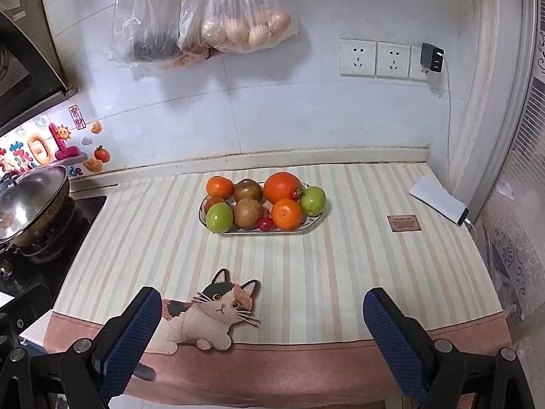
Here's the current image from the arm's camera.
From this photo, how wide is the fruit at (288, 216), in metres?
around 0.06 m
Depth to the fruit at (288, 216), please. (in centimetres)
around 52 cm
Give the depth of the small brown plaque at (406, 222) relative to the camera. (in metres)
around 0.53 m
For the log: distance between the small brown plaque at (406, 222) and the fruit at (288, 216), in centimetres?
around 28 cm
